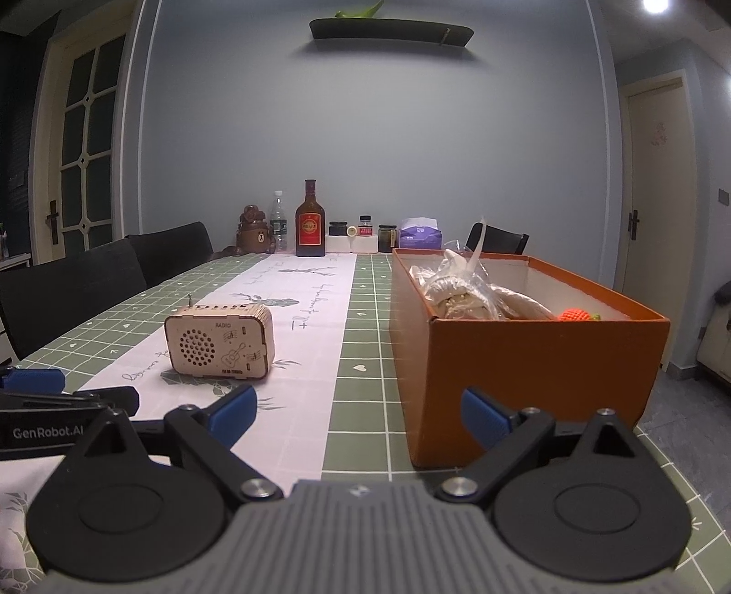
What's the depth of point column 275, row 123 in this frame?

It's roughly 112.8 cm from the lens.

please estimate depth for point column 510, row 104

About 109.2 cm.

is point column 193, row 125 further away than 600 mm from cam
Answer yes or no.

yes

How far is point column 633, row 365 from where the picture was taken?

20.1 cm, roughly.

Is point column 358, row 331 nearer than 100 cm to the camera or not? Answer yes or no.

yes

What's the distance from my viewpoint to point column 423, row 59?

Looks like 104.8 cm.

